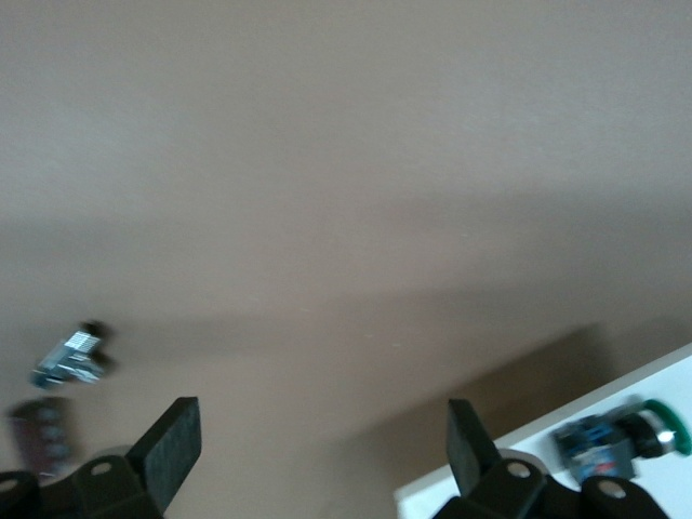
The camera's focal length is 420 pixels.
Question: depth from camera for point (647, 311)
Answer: ~38.5 cm

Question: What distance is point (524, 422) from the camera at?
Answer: ~39.5 cm

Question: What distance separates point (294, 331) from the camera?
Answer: ~35.4 cm

